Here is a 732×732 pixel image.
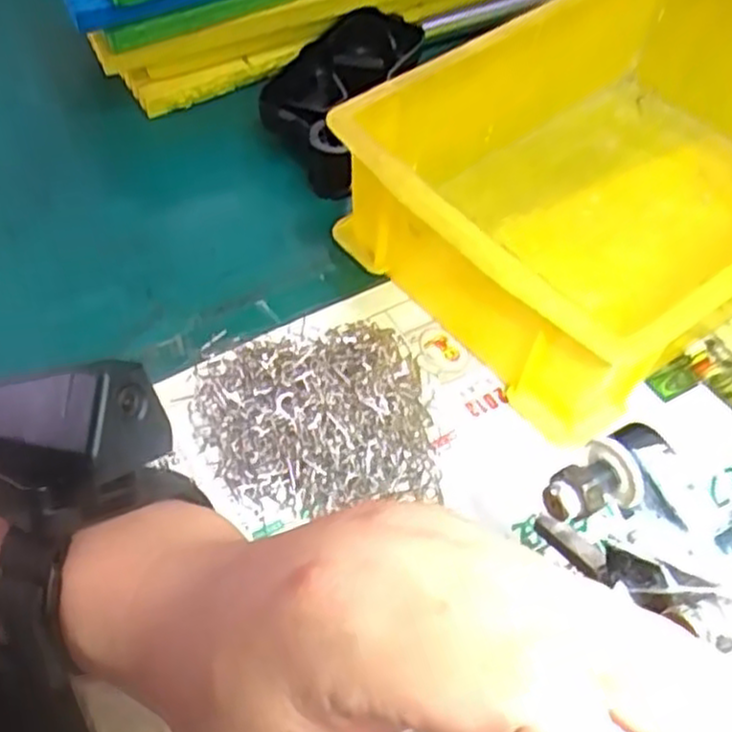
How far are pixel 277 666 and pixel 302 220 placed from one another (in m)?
0.311

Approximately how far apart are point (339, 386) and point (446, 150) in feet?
0.519

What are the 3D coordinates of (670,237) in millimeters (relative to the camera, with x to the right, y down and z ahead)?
(154, -62, 428)

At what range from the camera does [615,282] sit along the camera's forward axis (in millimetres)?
404

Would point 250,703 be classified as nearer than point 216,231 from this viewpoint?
Yes

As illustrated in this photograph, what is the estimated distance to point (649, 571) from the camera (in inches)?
7.28

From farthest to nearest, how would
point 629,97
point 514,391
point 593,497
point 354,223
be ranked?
point 629,97
point 354,223
point 514,391
point 593,497

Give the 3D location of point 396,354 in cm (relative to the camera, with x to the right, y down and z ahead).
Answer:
(1.2, -0.3, 37.0)

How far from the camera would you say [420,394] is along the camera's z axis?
360 millimetres

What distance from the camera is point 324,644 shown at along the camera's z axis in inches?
5.51

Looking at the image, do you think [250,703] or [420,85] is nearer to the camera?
[250,703]

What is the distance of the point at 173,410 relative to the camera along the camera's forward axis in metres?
0.348

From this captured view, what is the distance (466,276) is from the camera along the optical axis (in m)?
0.380

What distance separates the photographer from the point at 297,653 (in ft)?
0.466

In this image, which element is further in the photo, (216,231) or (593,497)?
(216,231)

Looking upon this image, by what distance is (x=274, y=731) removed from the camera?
0.487 ft

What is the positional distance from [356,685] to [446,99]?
0.326 meters

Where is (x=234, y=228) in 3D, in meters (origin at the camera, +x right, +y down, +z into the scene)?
(-0.072, -0.070, 0.415)

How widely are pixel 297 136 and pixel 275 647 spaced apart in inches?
13.38

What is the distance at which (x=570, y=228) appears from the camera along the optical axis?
42.6cm

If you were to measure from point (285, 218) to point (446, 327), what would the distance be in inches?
4.13

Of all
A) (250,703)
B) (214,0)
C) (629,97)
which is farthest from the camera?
(629,97)

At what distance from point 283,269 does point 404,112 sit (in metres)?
0.093
